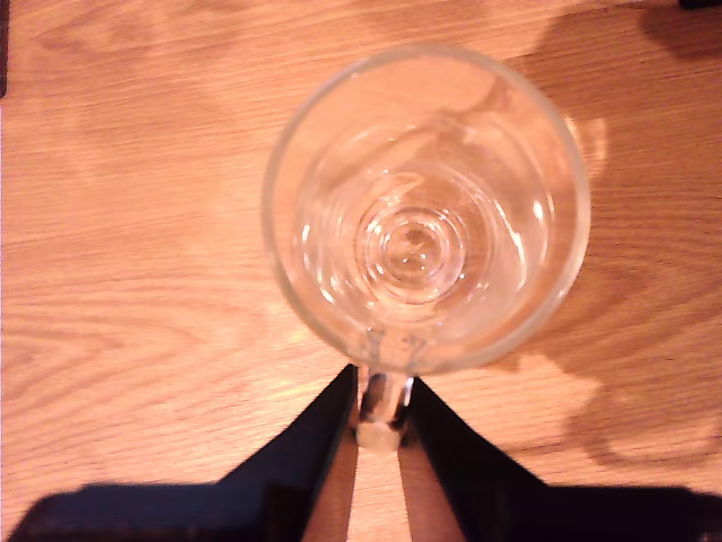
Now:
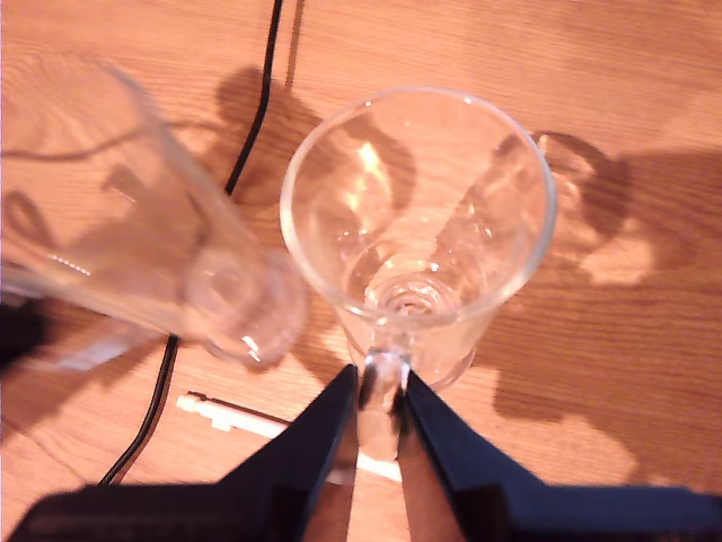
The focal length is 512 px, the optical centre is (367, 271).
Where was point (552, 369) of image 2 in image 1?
hidden
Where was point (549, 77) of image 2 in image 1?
[88, 190]
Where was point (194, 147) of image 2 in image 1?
out of view
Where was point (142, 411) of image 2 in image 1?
out of view
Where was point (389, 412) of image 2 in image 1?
moved
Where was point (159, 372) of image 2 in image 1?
out of view
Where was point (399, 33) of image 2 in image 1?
out of view
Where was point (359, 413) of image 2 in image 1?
moved
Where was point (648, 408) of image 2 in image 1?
hidden
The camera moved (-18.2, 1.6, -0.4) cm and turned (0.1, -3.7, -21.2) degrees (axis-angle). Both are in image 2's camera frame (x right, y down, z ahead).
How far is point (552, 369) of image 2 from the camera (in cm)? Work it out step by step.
In image 1: hidden, so can't triangulate
Estimated depth ≈ 23.6 cm
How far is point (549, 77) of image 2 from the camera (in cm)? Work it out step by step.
In image 1: (88, 190)
Lens distortion: small
Corrected for the turn = (88, 190) rotated by (-0.1, 3.7, 21.2) degrees = (175, 107)
Disparity in x = 175 − 549 = -374 px
Pixels from centre = 175 − 367 = -192 px
Depth = (focal length × move right − pixels from centre × move ahead) ÷ disparity = (512 × (-18.2) − (-192) × (-0.4)) ÷ (-374) = (-9318.4 − 76.8) ÷ (-374) = -9395.2 ÷ (-374) = 25.1 cm
